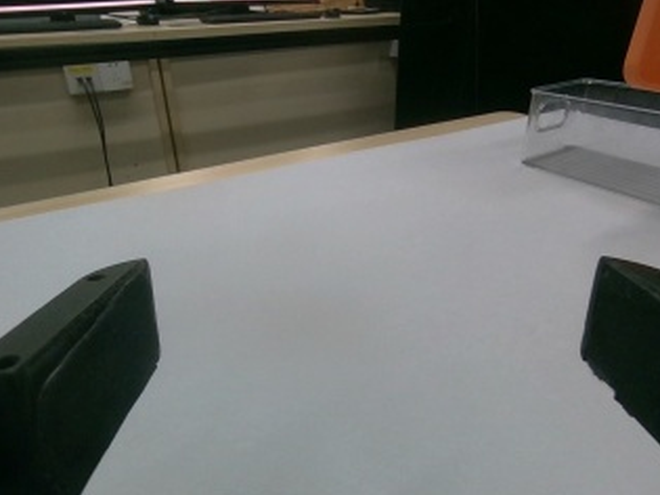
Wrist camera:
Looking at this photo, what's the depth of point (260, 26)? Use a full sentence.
Measured from the camera, point (260, 26) is 141.1 centimeters away.
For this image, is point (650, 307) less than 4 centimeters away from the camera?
no
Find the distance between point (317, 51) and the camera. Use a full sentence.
Point (317, 51) is at a depth of 161.0 centimeters.
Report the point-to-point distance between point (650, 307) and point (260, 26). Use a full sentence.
Measured in 3D, the distance from point (650, 307) to point (260, 26) is 153.0 centimeters.
